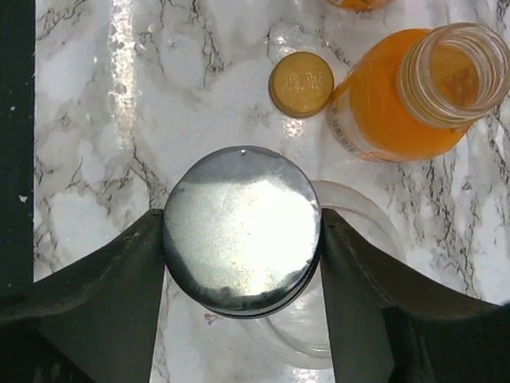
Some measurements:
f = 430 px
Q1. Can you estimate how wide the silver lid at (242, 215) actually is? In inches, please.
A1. 1.9 inches, roughly.

